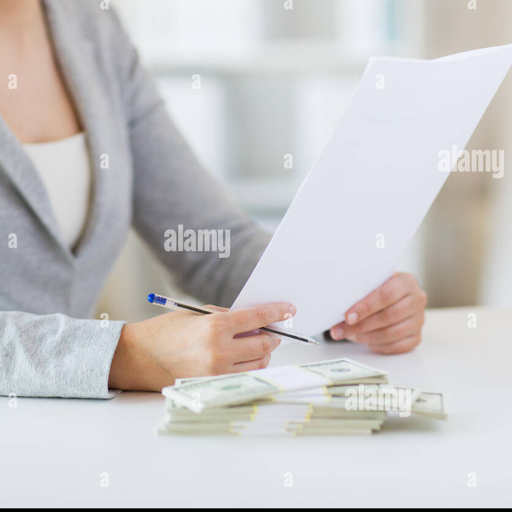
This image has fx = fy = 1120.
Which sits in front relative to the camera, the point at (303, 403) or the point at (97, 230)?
point at (303, 403)
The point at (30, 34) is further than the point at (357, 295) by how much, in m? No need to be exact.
0.24
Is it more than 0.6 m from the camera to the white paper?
yes
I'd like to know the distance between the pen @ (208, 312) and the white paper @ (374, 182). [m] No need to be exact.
0.17
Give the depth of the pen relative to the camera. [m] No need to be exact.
0.94
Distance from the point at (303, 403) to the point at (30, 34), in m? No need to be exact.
0.64
